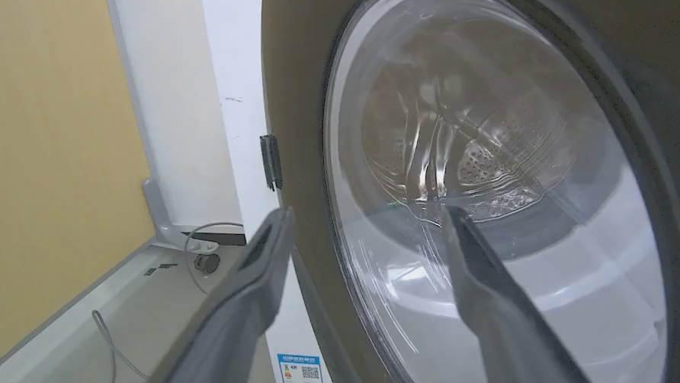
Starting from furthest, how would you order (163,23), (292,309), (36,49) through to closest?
(163,23) > (36,49) > (292,309)

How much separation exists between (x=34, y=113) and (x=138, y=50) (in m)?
0.298

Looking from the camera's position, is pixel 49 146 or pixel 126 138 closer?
pixel 49 146

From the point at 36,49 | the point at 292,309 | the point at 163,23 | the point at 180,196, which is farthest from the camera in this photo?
the point at 180,196

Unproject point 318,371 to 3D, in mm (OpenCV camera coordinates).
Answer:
(-35, 287, 590)

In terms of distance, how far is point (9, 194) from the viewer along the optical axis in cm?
75.2

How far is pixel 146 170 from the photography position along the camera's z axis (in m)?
1.080

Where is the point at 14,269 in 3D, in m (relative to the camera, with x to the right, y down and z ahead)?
(-0.646, 0.155, 0.765)

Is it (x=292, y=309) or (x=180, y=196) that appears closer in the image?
(x=292, y=309)

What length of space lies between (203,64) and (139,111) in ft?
0.762

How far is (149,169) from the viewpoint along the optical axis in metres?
1.091

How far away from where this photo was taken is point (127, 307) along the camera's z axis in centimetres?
97.6

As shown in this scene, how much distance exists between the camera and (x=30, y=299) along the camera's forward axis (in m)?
0.799

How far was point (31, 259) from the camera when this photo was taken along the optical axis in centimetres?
79.8

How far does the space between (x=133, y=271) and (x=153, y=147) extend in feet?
1.153

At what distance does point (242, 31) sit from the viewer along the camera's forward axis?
402 mm

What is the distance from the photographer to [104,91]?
941 mm

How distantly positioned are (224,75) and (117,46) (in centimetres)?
72.8

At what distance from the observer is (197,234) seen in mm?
1158

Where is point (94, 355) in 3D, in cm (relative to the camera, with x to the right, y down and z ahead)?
(-53.4, 35.7, 83.3)

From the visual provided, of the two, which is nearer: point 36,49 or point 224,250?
point 36,49

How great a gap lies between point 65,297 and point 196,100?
1.823 feet

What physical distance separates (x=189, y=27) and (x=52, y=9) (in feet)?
0.887
